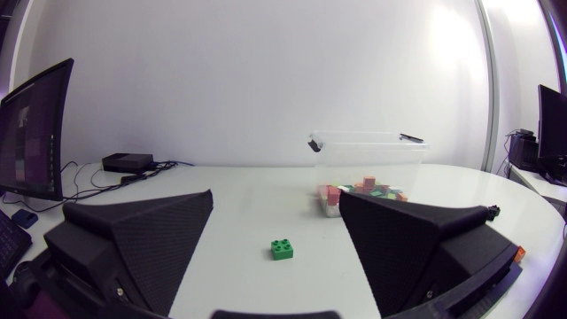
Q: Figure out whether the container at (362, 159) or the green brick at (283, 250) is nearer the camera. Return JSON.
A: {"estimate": "green brick"}
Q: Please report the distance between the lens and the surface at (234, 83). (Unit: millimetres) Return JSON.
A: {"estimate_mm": 748}
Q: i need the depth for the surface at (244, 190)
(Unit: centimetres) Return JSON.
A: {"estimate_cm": 58.5}
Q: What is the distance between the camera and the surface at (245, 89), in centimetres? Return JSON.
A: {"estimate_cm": 75.4}
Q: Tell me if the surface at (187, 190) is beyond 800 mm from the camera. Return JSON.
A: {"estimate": false}
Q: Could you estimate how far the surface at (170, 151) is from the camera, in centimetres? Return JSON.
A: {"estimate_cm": 79.9}
